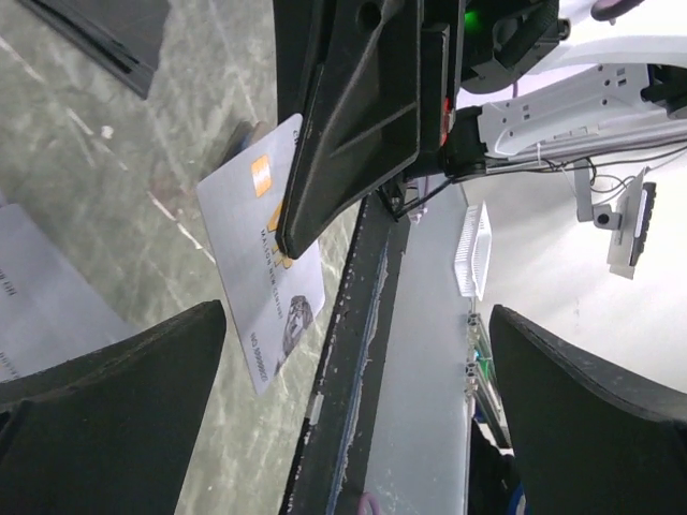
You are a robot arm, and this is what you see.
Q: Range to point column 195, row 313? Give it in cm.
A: About 13.2 centimeters
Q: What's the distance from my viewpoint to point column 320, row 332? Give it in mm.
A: About 433 millimeters
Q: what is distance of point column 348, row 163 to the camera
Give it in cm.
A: About 17.5 centimeters
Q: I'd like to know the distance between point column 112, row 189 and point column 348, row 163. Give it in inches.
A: About 5.9 inches
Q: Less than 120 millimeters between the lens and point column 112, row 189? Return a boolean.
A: False
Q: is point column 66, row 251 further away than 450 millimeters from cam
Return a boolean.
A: False
